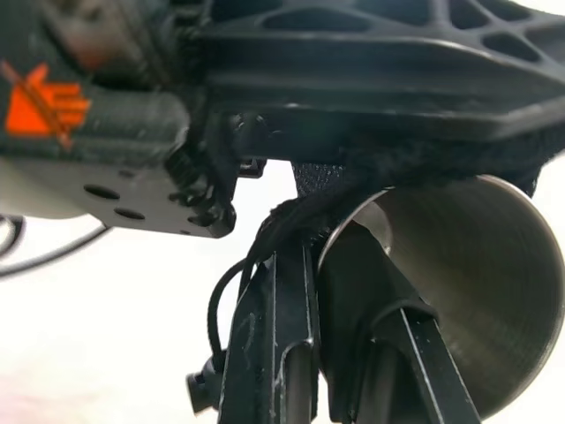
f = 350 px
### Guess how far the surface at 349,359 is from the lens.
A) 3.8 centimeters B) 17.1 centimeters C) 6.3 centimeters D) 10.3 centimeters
C) 6.3 centimeters

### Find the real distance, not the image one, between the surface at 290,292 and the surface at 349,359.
1.6 centimeters

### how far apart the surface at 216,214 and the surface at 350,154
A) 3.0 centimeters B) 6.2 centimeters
A) 3.0 centimeters

